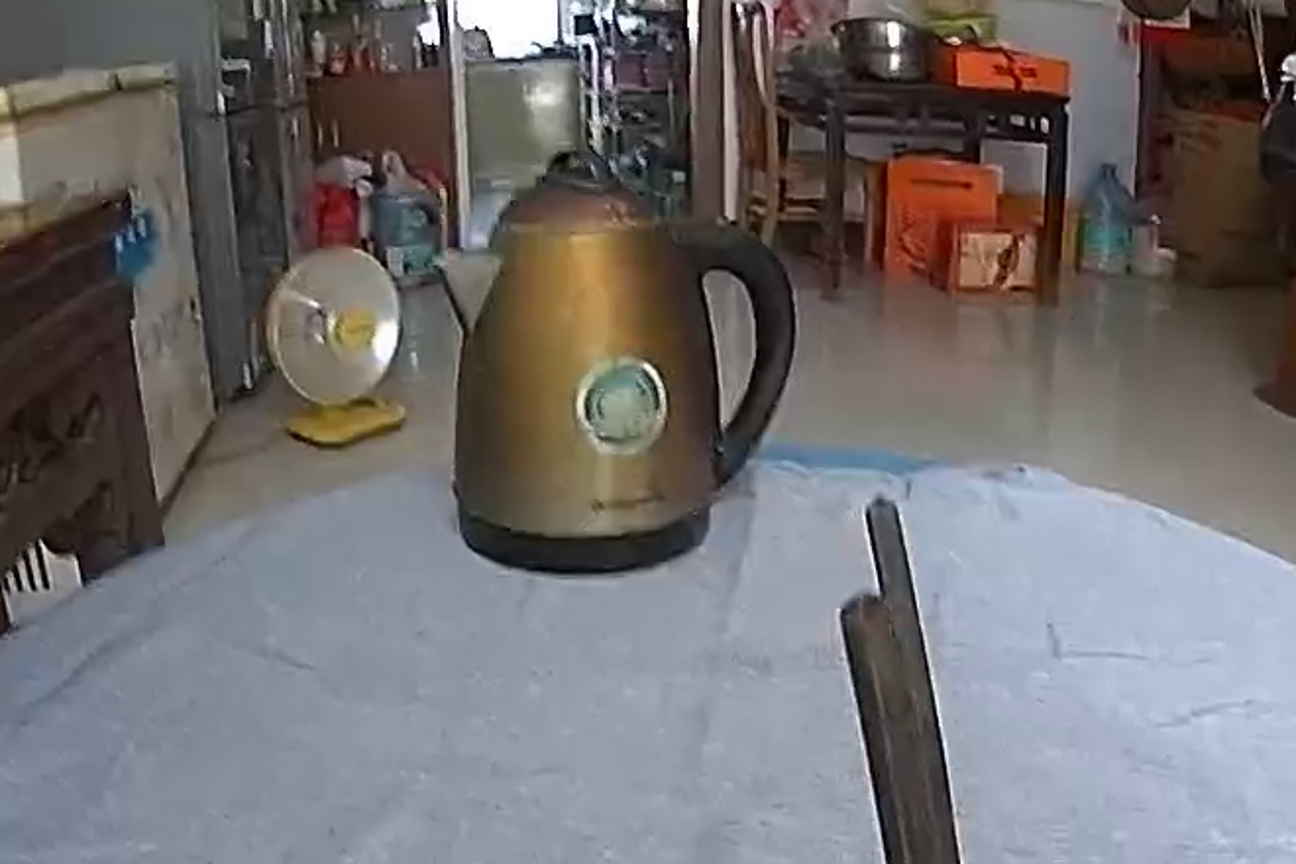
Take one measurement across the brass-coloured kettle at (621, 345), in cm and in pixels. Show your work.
True size ≈ 21.4 cm
Edges: (621, 189), (621, 568)
Size in the image = 568 − 189 = 379 px
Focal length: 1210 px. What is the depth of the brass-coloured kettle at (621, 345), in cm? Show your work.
Distance = focal length × true size ÷ size in the image = 1210 × 21.4 ÷ 379 = 68.3 cm
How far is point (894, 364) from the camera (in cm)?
316.8
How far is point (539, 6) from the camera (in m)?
4.444
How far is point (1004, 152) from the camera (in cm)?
403.5
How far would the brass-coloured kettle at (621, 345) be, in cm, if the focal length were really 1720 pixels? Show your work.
Distance = focal length × true size ÷ size in the image = 1720 × 21.4 ÷ 379 = 97.1 cm
